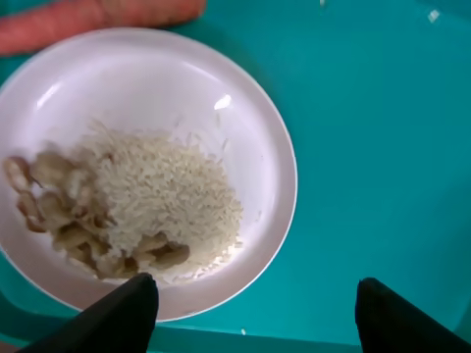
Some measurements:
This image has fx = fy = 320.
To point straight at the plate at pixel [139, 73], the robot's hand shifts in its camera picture up.
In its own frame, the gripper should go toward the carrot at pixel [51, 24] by 10.1 centimeters to the left and 7.2 centimeters up.
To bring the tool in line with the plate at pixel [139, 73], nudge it left.
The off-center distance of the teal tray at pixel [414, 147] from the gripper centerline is 11.8 centimeters to the right.
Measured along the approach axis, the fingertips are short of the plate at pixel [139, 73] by 12.2 centimeters.
